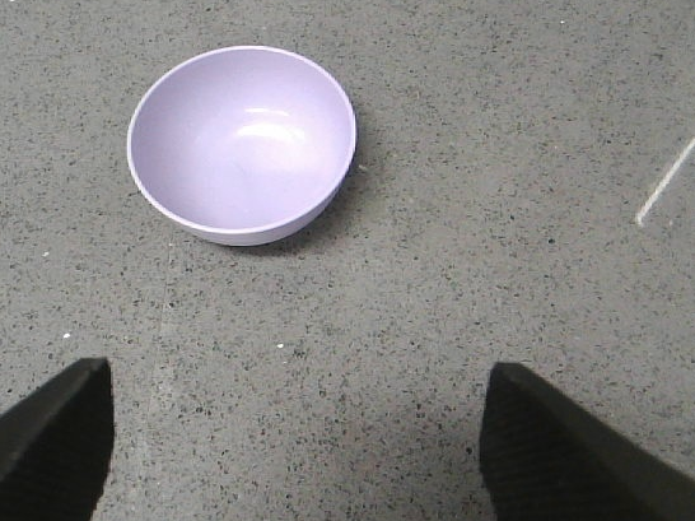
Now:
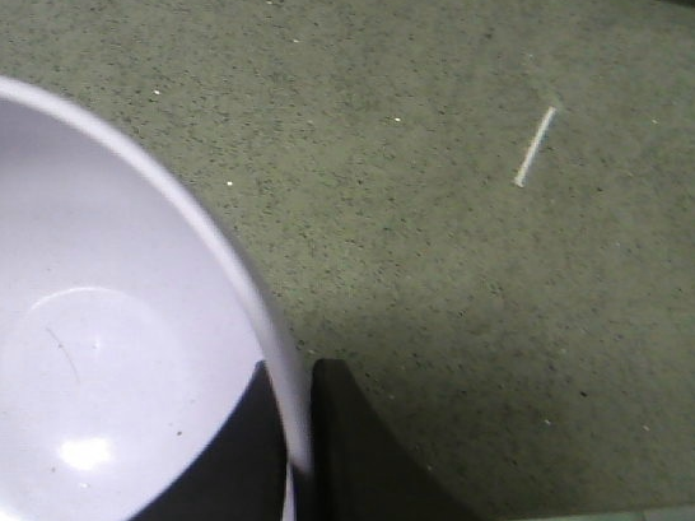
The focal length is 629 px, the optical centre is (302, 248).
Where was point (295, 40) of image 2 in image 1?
[433, 51]
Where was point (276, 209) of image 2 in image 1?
[413, 244]
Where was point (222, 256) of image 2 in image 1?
moved
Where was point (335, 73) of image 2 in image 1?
[479, 90]
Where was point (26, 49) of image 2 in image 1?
[136, 50]
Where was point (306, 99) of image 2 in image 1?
[445, 119]
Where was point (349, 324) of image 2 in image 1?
hidden
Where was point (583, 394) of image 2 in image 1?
out of view
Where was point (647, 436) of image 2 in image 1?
out of view
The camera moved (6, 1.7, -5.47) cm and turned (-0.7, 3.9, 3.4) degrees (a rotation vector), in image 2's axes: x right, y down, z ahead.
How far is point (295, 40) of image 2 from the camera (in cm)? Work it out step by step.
In image 1: (433, 51)
Lens distortion: small
Without the rotation = (433, 51) rotated by (0.7, -3.9, -3.4) degrees = (377, 39)
Shift in x = 377 - 295 = 82 px
Pixels from centre = 377 - 302 = 75 px
Depth = (focal length * move right - pixels from centre * move ahead) / shift = (629 * 6 - 75 * (-5.47)) / 82 = (3774 - (-410.25)) / 82 = 4184.25 / 82 = 51.0 cm
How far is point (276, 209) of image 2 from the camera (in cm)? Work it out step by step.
In image 1: (413, 244)
Lens distortion: small
Without the rotation = (413, 244) rotated by (0.7, -3.9, -3.4) degrees = (369, 231)
Shift in x = 369 - 276 = 93 px
Pixels from centre = 369 - 302 = 67 px
Depth = (focal length * move right - pixels from centre * move ahead) / shift = (629 * 6 - 67 * (-5.47)) / 93 = (3774 - (-366.49)) / 93 = 4140.49 / 93 = 44.5 cm
